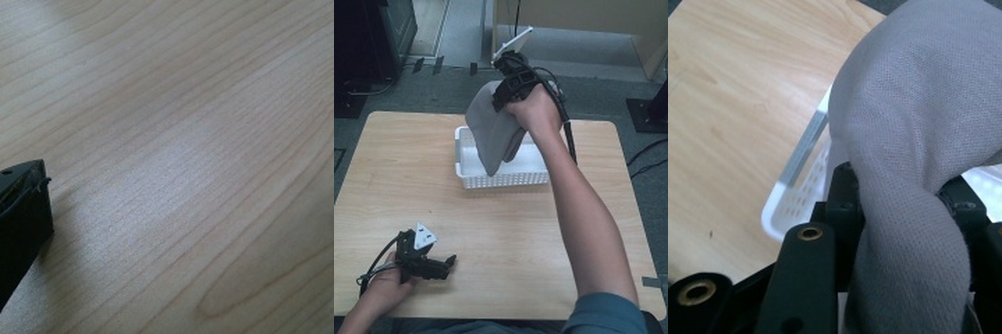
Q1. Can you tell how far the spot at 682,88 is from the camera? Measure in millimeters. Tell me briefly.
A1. Around 429 millimetres.

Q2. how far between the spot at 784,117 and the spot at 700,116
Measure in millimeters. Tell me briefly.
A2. Straight line: 113 millimetres.

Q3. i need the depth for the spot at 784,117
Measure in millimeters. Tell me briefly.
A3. About 392 millimetres.

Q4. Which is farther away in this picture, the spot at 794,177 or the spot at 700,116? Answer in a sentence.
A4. That's the spot at 700,116.

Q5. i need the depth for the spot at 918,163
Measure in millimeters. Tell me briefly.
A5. 83 millimetres or so.

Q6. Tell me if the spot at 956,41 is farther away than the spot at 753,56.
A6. No

